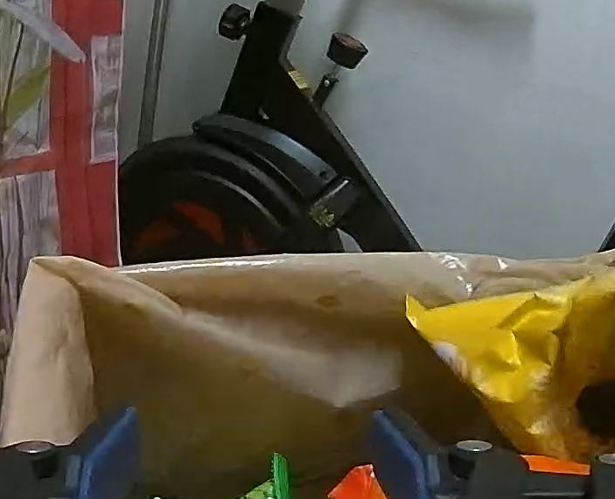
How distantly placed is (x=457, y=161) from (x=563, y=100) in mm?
217

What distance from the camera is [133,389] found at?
0.257m

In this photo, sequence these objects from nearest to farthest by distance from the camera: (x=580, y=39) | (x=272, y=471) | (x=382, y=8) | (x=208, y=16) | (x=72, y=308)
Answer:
(x=72, y=308)
(x=272, y=471)
(x=580, y=39)
(x=382, y=8)
(x=208, y=16)

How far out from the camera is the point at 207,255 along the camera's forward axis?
1.035m

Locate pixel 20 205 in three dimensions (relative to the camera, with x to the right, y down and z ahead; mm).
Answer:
(-288, -45, 614)

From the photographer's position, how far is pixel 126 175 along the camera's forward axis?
1025mm

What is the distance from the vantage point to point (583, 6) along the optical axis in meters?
0.942

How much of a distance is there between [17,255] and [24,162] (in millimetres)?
100

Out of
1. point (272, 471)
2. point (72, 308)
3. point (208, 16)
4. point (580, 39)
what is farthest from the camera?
point (208, 16)

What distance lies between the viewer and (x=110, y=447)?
0.109 meters

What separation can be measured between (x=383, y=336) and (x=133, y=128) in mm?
1055

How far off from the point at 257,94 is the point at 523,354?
746 mm

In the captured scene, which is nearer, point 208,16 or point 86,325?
point 86,325

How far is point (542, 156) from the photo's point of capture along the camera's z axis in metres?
1.048

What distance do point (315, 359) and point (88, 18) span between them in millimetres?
503

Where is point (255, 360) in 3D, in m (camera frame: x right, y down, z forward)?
(-0.021, 0.045, 0.265)

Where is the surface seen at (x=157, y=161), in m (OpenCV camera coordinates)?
(-0.234, -0.139, 0.996)

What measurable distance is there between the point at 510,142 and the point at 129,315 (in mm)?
941

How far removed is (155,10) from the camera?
46.25 inches

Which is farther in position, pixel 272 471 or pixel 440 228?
pixel 440 228

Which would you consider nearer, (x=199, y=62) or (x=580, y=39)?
(x=580, y=39)

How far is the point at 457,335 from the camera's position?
0.245 metres

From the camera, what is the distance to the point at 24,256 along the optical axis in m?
0.637
